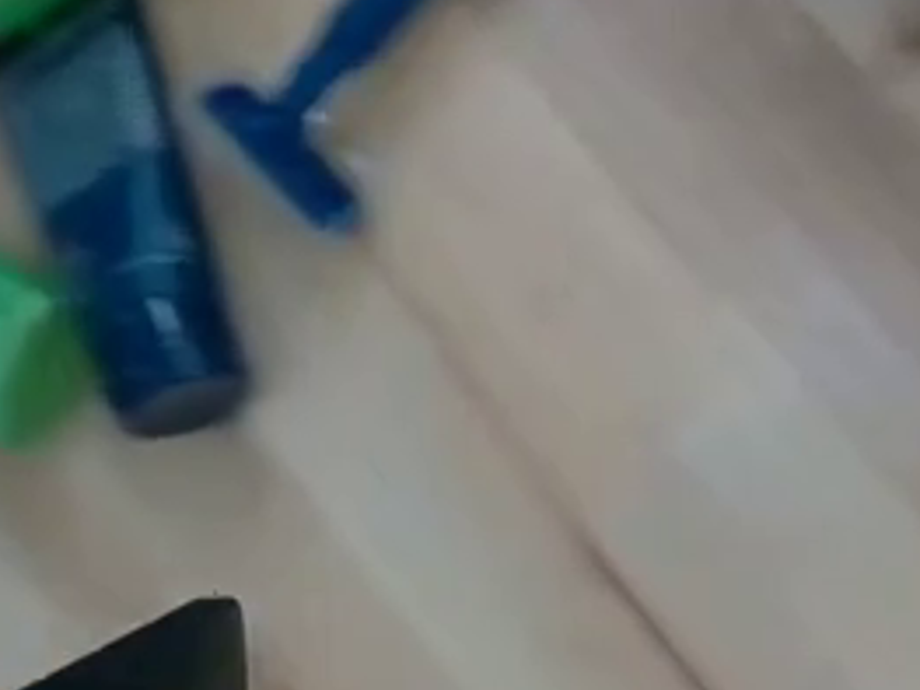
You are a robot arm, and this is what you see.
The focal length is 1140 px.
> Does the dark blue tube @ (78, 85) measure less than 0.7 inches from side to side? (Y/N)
N
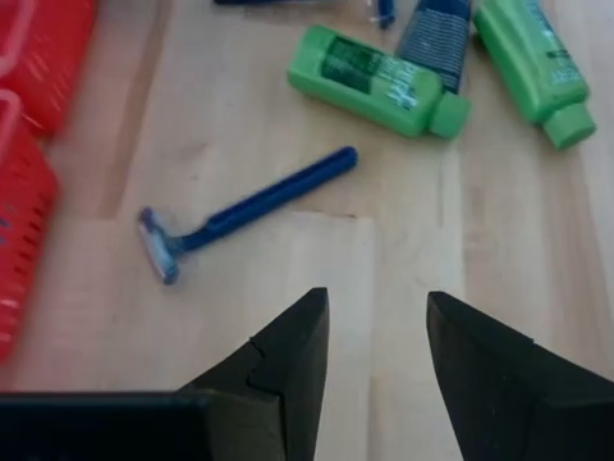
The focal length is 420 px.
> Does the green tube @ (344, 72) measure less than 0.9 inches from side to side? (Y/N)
N
